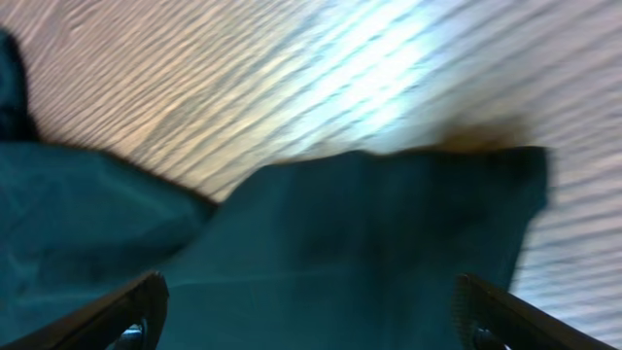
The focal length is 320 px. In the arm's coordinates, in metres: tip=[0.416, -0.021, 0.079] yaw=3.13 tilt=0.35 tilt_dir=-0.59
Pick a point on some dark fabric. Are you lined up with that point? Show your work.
Dark fabric: at (316, 266)
Spot straight below the gripper: (354, 202)
Offset right in the image ≈ -0.022 m
Offset up in the image ≈ -0.042 m
Image right, in the arm's axes = (cos(yaw), sin(yaw)) = (cos(3.13), sin(3.13)) = (-1.000, 0.012)
Image up, in the arm's axes = (-sin(yaw), cos(yaw)) = (-0.012, -1.000)
Move = offset right × image right + offset up × image up = -0.022 × (-1.000, 0.012) + (-0.042) × (-0.012, -1.000) = (0.023, 0.042) m
Goal = tip + move = (0.416, -0.021) + (0.023, 0.042) = (0.439, 0.021) m
Distance to move = √(0.023² + 0.042²) = 0.048 m
Lined up (within 0.02 m)? 0.048 ≥ 0.02, so no
